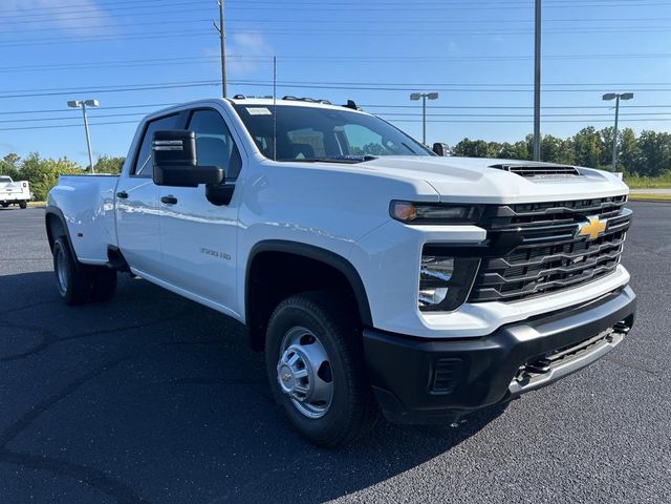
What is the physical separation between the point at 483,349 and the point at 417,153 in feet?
7.26

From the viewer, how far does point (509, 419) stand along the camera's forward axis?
127 inches

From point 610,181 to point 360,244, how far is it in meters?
1.63

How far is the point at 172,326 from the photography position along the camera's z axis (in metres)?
5.24

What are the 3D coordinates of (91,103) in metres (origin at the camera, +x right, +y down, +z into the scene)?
(-18.12, -11.03, 39.59)

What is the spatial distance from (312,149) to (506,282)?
181 cm

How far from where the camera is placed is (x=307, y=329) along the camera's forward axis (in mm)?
2834

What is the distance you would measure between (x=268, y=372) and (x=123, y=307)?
3.43m

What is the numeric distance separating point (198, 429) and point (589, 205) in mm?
2496

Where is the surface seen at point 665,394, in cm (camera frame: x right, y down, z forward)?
(217, 94, 351)

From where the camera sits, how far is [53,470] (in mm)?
2729

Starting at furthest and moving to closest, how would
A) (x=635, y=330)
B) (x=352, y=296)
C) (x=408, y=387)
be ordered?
(x=635, y=330), (x=352, y=296), (x=408, y=387)

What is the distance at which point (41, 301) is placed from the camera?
6.29 metres

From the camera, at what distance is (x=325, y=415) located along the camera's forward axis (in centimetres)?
282

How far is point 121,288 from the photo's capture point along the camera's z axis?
6.99 metres

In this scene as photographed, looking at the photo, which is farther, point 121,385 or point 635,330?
point 635,330

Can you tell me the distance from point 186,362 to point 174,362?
3.6 inches

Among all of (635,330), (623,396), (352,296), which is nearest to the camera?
(352,296)

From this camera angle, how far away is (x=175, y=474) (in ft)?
8.82

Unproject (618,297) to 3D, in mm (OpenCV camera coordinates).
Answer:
(1615, 261, 3045)

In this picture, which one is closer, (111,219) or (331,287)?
(331,287)

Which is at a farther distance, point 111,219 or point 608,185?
point 111,219

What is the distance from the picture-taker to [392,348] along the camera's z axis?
2.34 metres
